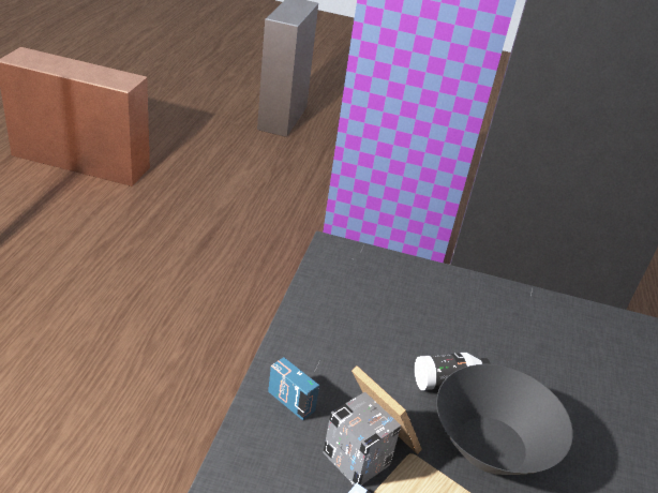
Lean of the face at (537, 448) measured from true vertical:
36°
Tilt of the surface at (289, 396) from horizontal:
90°
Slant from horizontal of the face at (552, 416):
57°
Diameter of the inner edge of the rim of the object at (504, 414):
19.7 cm
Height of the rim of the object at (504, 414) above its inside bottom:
6.9 cm
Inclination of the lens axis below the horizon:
37°
